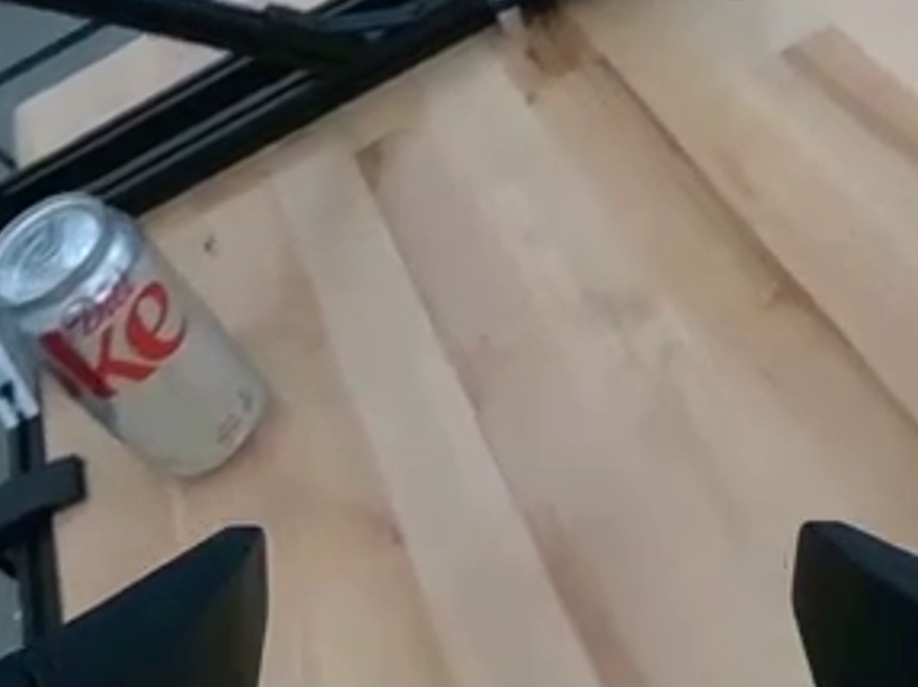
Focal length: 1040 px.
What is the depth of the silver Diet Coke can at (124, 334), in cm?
42.1
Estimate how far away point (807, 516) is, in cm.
35.3
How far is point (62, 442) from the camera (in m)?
0.502
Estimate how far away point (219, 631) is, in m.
0.087
